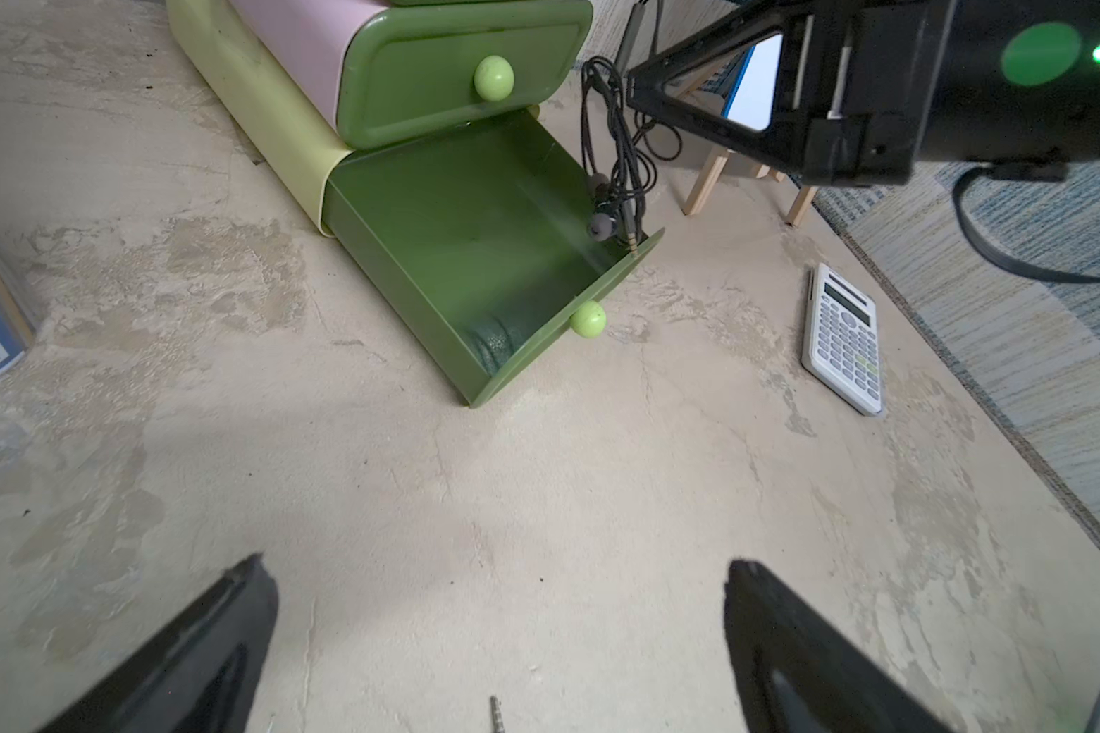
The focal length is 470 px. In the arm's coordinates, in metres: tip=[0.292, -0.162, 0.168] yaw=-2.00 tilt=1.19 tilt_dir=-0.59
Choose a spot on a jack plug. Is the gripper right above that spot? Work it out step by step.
Jack plug: at (497, 720)
Spot straight below the gripper: (378, 662)
Gap right in the picture: about 0.055 m
Gap up in the picture: about -0.019 m
Picture right, in the arm's axes = (cos(yaw), sin(yaw)) = (cos(-2.00), sin(-2.00)) = (-0.416, -0.909)
Picture up, in the arm's axes = (-sin(yaw), cos(yaw)) = (0.909, -0.416)
Move = gap right * picture right + gap up * picture up = 0.055 * (-0.416, -0.909) + (-0.019) * (0.909, -0.416) = (-0.040, -0.042) m
Target = tip + move = (0.292, -0.162) + (-0.040, -0.042) = (0.252, -0.204) m
Length of the move = sqrt((-0.040)^2 + (-0.042)^2) = 0.058 m
Lined up (within 0.02 m)? 0.058 >= 0.02, so no
